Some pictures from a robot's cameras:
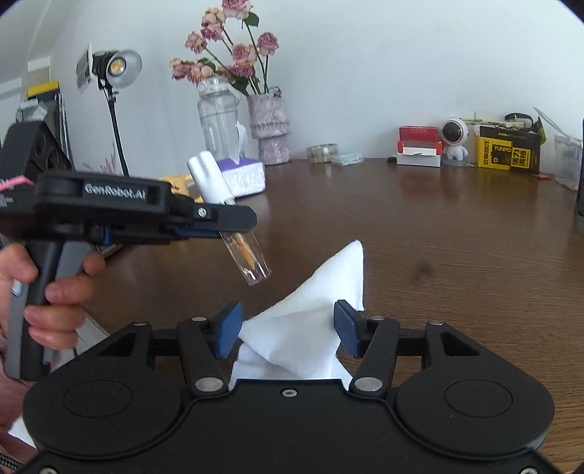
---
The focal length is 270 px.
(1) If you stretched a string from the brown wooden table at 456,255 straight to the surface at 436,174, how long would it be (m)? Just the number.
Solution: 0.359
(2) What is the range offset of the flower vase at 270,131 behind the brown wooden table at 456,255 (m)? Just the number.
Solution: 0.546
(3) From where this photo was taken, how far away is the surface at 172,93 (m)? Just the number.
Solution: 1.049
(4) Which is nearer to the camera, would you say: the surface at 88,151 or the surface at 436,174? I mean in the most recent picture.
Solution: surface at 436,174
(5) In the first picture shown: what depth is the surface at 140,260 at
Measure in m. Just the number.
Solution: 0.350
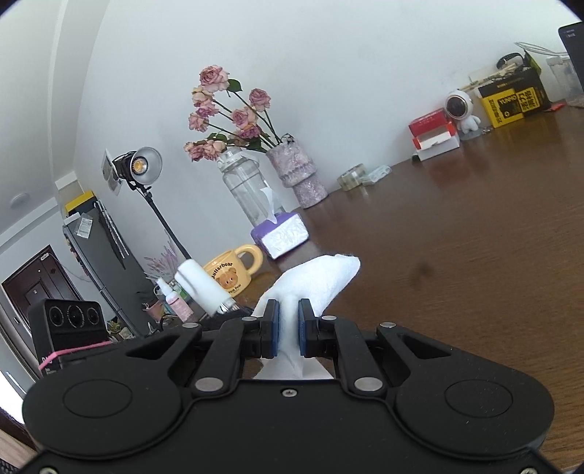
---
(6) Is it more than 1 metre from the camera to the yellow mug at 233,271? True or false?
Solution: False
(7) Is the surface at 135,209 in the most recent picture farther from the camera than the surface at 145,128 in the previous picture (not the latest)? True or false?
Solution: True
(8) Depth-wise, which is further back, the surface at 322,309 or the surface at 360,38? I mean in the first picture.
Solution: surface at 360,38
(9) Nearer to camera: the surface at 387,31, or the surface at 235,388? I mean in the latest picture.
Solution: surface at 235,388
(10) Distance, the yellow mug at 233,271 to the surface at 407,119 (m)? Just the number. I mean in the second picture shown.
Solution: 0.630
